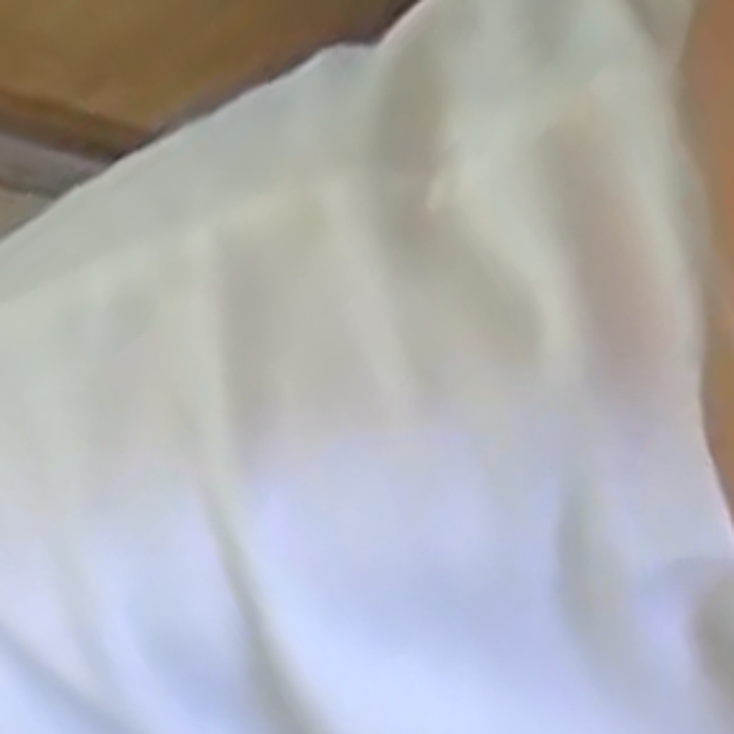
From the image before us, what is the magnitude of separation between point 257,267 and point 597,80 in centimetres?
4.5

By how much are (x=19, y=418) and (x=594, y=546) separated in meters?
0.071

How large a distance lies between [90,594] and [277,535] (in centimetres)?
2.5

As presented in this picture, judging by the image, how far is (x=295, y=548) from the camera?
22.6 cm

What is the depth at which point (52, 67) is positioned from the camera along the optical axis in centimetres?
99.5

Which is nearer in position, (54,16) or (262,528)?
(262,528)

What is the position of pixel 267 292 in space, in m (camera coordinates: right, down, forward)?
(-0.012, -0.009, 0.226)

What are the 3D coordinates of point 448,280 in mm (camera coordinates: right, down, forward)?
(9, -10, 219)

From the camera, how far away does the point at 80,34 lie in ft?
3.294

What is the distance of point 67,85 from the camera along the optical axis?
0.993 meters

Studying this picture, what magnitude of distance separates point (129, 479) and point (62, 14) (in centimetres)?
81.8

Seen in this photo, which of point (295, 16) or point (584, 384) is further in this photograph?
point (295, 16)

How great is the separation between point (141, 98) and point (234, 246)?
78.6 cm

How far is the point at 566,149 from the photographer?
0.710ft

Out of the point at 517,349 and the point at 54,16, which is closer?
the point at 517,349

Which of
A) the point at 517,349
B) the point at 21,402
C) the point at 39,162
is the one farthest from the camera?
the point at 39,162

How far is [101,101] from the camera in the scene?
0.996 meters

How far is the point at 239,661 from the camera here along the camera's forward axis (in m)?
0.234

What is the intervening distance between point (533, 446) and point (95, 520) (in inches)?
2.09

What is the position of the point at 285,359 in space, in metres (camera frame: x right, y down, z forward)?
(-0.009, -0.001, 0.222)

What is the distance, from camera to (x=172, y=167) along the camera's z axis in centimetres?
24.9

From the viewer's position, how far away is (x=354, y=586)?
0.229 meters

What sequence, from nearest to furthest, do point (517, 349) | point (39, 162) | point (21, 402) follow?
point (517, 349) < point (21, 402) < point (39, 162)
